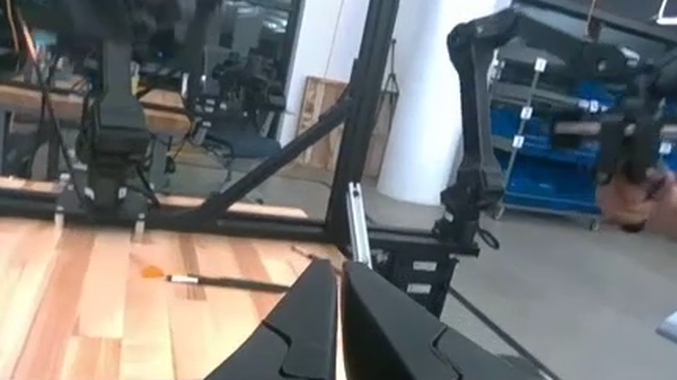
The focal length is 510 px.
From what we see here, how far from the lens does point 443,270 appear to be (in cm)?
91.5

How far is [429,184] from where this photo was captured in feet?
13.764

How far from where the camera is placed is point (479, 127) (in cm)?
89.1

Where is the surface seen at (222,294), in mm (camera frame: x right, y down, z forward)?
(-135, 120, 579)

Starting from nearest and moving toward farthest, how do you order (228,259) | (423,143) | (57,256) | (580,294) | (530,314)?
(57,256), (228,259), (530,314), (580,294), (423,143)

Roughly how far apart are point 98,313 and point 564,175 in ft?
15.482

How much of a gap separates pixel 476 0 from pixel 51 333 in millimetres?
4019

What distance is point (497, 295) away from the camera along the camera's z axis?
294.8cm

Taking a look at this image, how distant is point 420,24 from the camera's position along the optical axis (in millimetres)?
3991

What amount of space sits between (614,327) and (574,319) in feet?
0.721

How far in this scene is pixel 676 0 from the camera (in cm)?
478.3

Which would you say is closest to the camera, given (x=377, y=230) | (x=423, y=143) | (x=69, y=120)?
(x=377, y=230)

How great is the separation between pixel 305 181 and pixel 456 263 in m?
2.619

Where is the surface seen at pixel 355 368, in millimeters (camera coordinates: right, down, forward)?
(3, 31, 89)

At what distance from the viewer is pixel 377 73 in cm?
77.4

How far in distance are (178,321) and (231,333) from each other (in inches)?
2.18

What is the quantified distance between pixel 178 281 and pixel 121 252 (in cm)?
10.3

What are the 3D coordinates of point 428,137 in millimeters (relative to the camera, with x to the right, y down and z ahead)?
(704, -418, 4118)

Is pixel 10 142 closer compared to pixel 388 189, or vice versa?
pixel 10 142

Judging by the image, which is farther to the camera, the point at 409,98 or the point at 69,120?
the point at 409,98

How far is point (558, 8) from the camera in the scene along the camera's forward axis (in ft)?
15.334

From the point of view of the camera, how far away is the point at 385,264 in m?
0.879

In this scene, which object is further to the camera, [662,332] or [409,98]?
[409,98]
